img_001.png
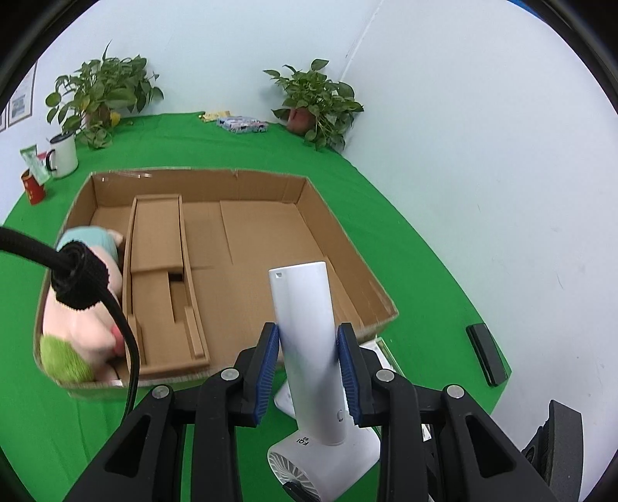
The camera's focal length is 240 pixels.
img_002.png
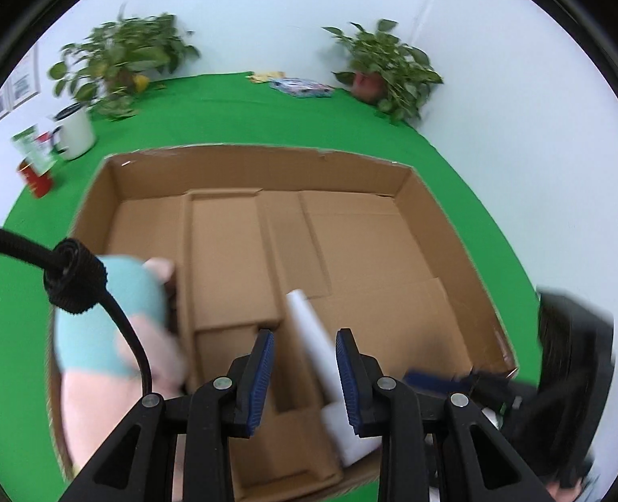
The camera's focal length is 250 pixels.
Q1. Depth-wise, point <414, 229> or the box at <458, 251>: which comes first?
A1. Between point <414, 229> and the box at <458, 251>, the one more in the foreground is the box at <458, 251>.

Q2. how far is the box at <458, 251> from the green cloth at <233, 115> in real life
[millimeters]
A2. A straight line from the green cloth at <233, 115> to the box at <458, 251> would be 522mm long.

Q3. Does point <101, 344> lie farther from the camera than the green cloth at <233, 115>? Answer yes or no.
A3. No

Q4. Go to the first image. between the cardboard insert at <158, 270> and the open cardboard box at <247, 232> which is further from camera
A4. As for the cardboard insert at <158, 270> and the open cardboard box at <247, 232>, the farther away is the open cardboard box.

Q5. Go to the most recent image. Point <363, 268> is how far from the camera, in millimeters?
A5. Point <363, 268> is at a depth of 289mm.

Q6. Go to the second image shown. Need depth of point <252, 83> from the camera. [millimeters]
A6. The distance between the camera and point <252, 83> comes out to 678mm.

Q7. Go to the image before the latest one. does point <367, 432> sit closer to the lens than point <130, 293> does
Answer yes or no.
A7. Yes

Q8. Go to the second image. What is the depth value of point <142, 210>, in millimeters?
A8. Along the camera's viewing axis, point <142, 210> is 257mm out.

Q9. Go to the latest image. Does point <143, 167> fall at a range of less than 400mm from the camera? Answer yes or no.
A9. Yes

